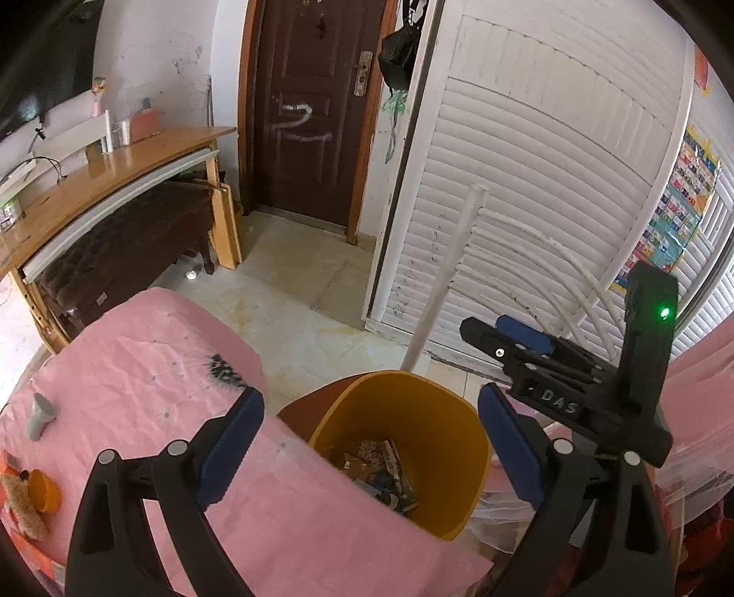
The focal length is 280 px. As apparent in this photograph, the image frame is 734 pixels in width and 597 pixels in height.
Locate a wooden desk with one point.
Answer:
(115, 170)

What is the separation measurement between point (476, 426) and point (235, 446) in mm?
329

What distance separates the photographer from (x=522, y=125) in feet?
1.720

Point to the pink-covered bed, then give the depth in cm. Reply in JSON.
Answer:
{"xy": [152, 368], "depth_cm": 19.5}

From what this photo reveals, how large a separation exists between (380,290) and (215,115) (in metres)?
1.685

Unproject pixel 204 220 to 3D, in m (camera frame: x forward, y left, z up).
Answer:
(1.115, 0.766, 0.441)

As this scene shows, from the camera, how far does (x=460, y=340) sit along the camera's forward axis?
1.092 metres

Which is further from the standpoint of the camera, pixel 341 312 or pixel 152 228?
pixel 341 312

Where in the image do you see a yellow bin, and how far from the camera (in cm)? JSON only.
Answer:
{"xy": [441, 441], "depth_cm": 40.3}

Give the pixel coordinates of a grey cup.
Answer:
(40, 416)

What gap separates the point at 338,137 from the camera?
134.7 centimetres

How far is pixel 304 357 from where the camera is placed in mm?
1120

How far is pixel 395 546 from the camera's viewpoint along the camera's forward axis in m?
0.141

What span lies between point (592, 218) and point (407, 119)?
60.5 centimetres

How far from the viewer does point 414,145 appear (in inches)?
26.70

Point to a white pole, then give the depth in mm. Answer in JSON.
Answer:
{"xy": [445, 276], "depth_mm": 476}

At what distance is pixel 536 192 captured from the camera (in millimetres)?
627

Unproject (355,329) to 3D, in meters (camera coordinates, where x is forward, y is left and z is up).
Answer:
(1.259, 0.053, -0.072)

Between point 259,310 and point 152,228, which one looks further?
point 259,310

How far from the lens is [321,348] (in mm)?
1163

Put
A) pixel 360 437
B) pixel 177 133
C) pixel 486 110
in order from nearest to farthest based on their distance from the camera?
pixel 360 437 < pixel 486 110 < pixel 177 133

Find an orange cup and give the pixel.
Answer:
[44, 492]

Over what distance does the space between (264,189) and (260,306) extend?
96.9 cm
